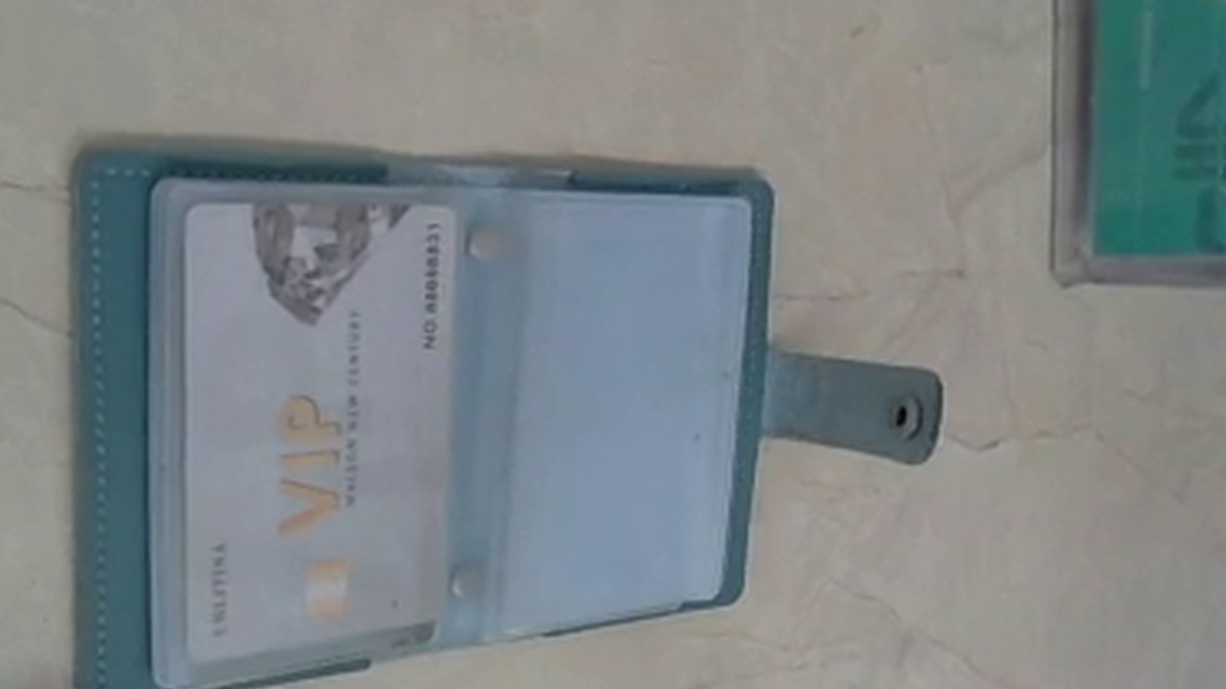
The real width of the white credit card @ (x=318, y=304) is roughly 2.1 in.
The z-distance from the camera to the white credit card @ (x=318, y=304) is 9.5 in.
